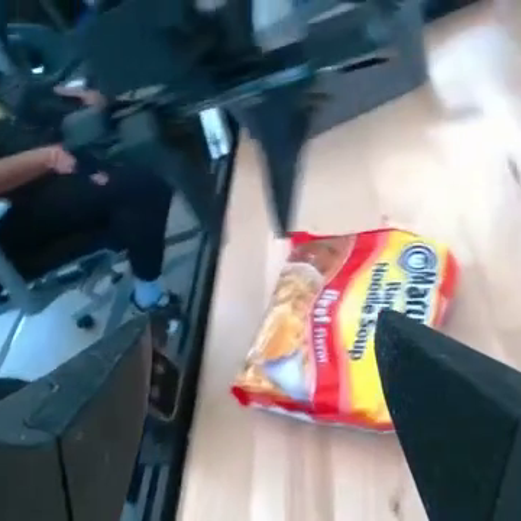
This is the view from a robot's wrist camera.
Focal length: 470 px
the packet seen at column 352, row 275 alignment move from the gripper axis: 7.3 cm right, 5.3 cm down
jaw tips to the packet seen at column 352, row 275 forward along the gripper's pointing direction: 16.8 cm
